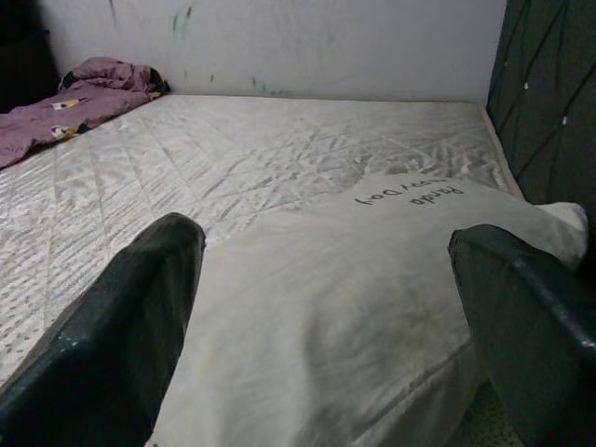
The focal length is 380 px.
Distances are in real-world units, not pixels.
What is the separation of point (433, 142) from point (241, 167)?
527mm

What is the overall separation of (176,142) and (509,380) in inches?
46.54

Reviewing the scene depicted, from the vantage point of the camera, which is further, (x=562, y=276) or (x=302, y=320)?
(x=302, y=320)

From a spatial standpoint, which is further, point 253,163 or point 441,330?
point 253,163

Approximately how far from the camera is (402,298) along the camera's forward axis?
0.342 metres

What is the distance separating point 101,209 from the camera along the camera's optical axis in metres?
0.825

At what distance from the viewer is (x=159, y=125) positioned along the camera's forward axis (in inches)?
51.17

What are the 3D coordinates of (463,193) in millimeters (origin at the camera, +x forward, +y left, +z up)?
(480, -208, 33)

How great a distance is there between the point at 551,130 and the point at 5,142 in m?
1.465

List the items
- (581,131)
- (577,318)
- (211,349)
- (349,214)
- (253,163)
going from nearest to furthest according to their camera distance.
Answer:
(577,318) < (211,349) < (349,214) < (581,131) < (253,163)

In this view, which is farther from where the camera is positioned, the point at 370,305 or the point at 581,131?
the point at 581,131

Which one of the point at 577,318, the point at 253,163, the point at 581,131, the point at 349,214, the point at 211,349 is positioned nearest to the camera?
the point at 577,318

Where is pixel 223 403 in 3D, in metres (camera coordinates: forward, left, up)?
(0.267, 0.054, -0.130)

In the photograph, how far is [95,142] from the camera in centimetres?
120.1

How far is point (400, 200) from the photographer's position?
46.6 centimetres

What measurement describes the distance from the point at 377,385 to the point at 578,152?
47.6cm

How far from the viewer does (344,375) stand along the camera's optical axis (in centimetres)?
28.8

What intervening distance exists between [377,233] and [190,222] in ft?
1.086

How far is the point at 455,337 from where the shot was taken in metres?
0.337

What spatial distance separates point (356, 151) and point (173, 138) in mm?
570

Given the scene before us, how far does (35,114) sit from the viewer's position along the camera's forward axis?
4.624 feet

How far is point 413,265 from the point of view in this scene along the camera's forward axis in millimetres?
367

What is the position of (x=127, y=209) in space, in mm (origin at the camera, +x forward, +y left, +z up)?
(818, 373, 20)
